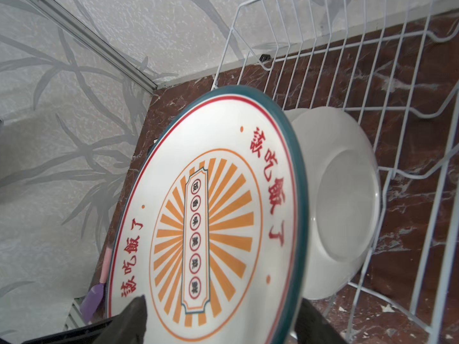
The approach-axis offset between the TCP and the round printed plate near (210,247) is 0.041 metres.
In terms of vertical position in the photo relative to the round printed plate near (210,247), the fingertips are further down.
